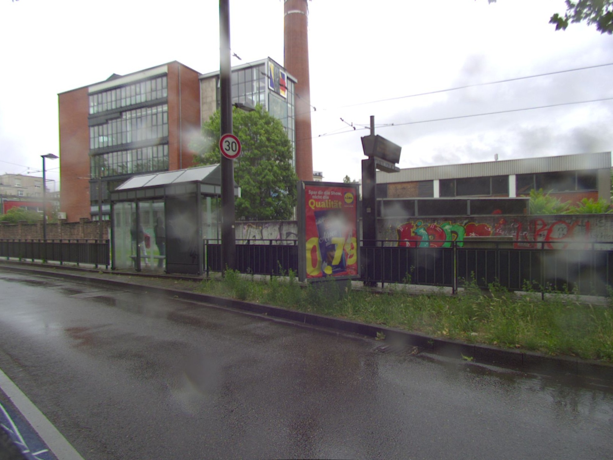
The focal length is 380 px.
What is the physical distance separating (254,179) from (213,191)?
2112 centimetres

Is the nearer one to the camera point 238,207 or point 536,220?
point 536,220

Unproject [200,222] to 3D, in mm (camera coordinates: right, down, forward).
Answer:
(-2917, -189, 10547)

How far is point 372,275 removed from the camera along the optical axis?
7.95m

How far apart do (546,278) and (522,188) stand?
68.4 ft

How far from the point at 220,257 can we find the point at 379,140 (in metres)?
5.02

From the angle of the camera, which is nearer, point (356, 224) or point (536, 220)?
point (356, 224)

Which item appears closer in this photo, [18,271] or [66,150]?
[18,271]

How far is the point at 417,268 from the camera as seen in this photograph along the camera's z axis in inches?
294

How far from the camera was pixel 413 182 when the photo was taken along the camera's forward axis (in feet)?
77.0

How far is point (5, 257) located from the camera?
18636mm

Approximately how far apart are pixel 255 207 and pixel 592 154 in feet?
76.6

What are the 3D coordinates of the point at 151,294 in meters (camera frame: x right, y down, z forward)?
(-3.95, 1.61, 9.84)

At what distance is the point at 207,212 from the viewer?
1089 centimetres

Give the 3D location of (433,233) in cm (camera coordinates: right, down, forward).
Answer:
(557, 16, 1664)

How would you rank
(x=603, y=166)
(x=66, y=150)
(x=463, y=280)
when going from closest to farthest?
(x=463, y=280), (x=603, y=166), (x=66, y=150)

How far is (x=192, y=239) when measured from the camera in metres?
10.6

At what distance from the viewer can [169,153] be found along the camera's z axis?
3838cm

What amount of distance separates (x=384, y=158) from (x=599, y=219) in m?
11.7

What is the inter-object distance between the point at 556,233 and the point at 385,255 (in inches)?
445

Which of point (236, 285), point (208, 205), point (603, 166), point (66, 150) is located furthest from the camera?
point (66, 150)

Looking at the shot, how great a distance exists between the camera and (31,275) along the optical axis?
14.9 meters

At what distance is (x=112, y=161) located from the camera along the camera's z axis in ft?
138
